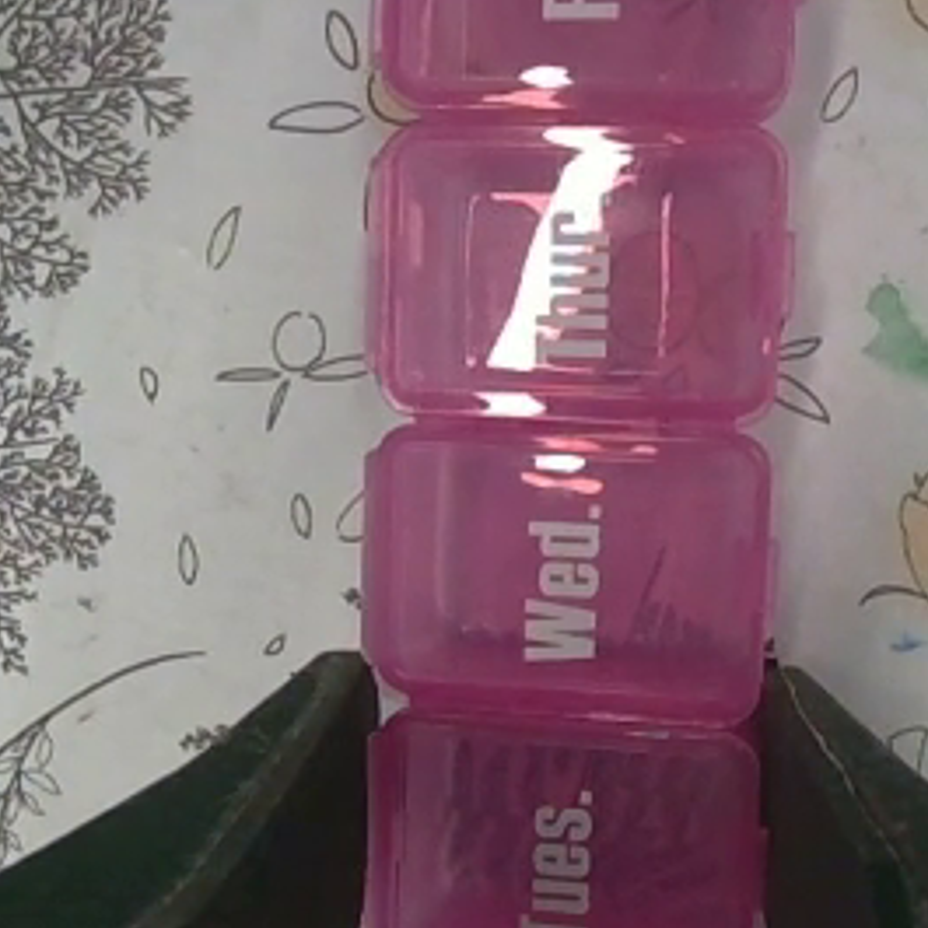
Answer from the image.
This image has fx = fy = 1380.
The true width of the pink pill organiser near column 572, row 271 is 0.027 m.
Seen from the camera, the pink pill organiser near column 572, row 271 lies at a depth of 0.129 m.
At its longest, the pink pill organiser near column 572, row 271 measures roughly 0.039 m.
